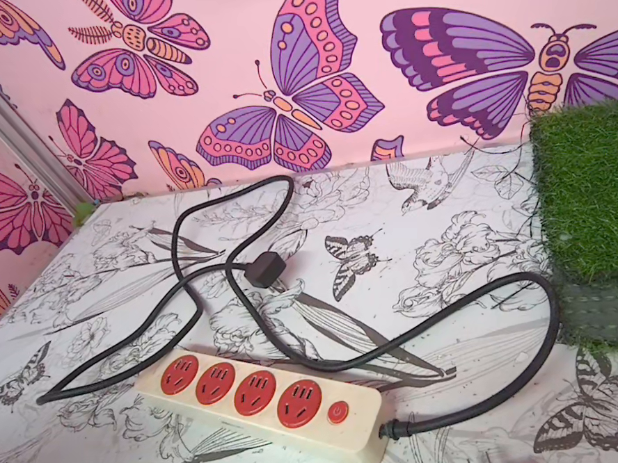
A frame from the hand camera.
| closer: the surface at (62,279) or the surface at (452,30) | surface at (452,30) |
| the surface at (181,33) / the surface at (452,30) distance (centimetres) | 34 |
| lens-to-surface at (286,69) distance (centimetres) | 60 |
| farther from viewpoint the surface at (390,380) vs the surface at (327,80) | surface at (327,80) |
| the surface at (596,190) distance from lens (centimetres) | 38 |
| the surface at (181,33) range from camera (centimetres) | 63 |
